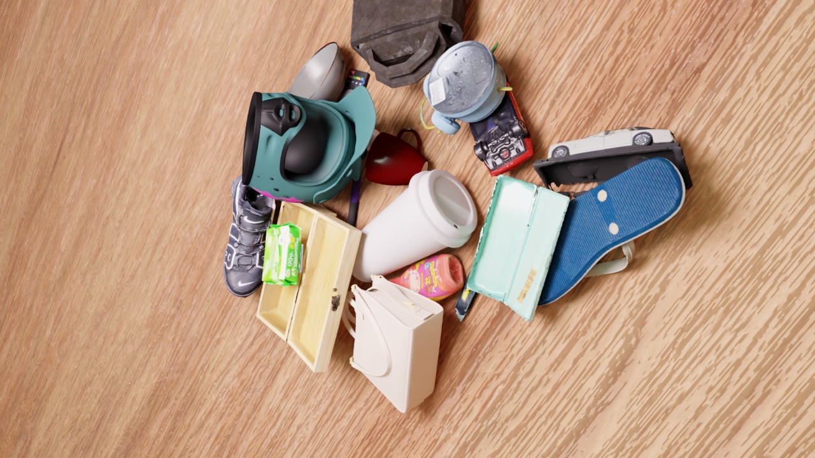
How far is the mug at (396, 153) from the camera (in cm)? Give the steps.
Edges: (365, 161), (427, 161)
Physical span parallel to the image plane ≈ 10.5 cm
Span in pixels = 427 - 365 = 62 px
Focal length ≈ 580 px
Distance = focal length · physical span / span in pixels = 580 · 10.5 / 62 = 98.2 cm
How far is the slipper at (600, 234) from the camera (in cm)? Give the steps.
Edges: (674, 164), (539, 304)
Physical span parallel to the image plane ≈ 26.8 cm
Span in pixels = √((674 - 539)² + (304 - 164)²) = 194 px
Distance = focal length · physical span / span in pixels = 580 · 26.8 / 194 = 80.1 cm
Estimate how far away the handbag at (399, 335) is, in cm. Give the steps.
Edges: (395, 283), (395, 408)
Physical span parallel to the image plane ≈ 20.6 cm
Span in pixels = 408 - 283 = 125 px
Distance = focal length · physical span / span in pixels = 580 · 20.6 / 125 = 95.6 cm
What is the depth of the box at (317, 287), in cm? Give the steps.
Edges: (328, 210), (293, 350)
Physical span parallel to the image plane ≈ 25.8 cm
Span in pixels = √((328 - 293)² + (350 - 210)²) = 144 px
Distance = focal length · physical span / span in pixels = 580 · 25.8 / 144 = 103.9 cm
